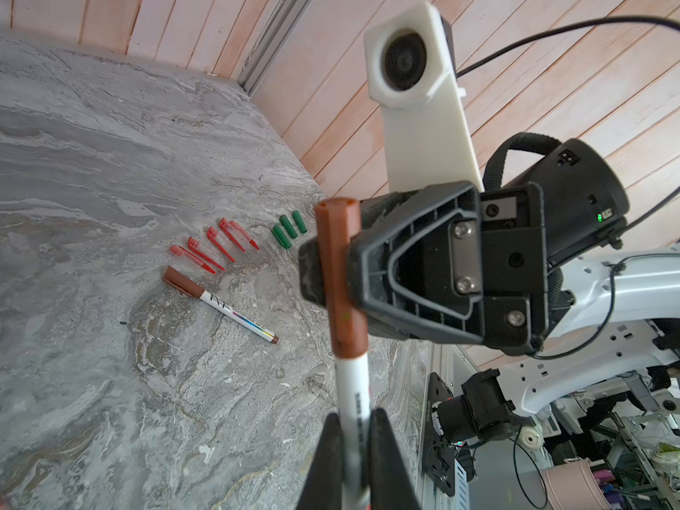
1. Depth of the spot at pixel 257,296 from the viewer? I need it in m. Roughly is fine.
Its depth is about 0.38m.
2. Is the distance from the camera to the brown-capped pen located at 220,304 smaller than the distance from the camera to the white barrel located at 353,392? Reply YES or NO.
NO
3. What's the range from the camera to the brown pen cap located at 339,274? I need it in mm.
Roughly 75mm.
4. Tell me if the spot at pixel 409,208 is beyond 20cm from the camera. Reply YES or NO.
NO
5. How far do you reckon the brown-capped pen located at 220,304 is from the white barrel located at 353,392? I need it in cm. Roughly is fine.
It comes to 28cm.
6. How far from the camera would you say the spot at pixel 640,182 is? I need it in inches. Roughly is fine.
Approximately 21in.
